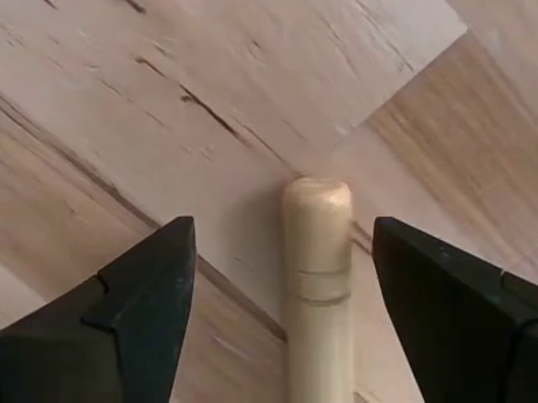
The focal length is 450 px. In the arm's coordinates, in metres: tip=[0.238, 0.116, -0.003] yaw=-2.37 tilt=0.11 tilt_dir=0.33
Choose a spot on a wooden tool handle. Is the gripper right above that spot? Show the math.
Wooden tool handle: at (314, 269)
Going straight down, the gripper lands at: (293, 231)
Error right in the picture ≈ 0.004 m
Error up in the picture ≈ -0.007 m
Picture right, in the arm's axes = (cos(yaw), sin(yaw)) = (cos(-2.37), sin(-2.37)) = (-0.717, -0.697)
Picture up, in the arm's axes = (-sin(yaw), cos(yaw)) = (0.697, -0.717)
Move = error right × picture right + error up × picture up = 0.004 × (-0.717, -0.697) + (-0.007) × (0.697, -0.717) = (-0.008, 0.002) m
Goal = tip + move = (0.238, 0.116) + (-0.008, 0.002) = (0.230, 0.118) m
Length of the move = √((-0.008)² + 0.002²) = 0.008 m
Lined up (within 0.02 m)? 0.008 < 0.02, so yes
